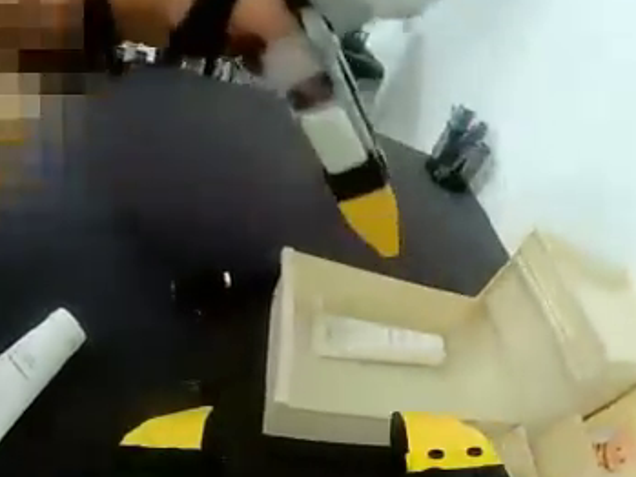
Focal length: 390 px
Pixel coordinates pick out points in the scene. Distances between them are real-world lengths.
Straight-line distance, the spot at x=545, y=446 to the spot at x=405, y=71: 43.9 inches.
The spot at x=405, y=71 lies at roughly 44.0 inches from the camera.
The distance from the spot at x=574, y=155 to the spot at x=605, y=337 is 14.6 inches.
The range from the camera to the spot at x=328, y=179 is 7.2 inches.
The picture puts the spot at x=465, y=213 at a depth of 24.3 inches.
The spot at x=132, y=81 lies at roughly 20.3 inches from the camera.
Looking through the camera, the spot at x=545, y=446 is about 10.6 inches away.
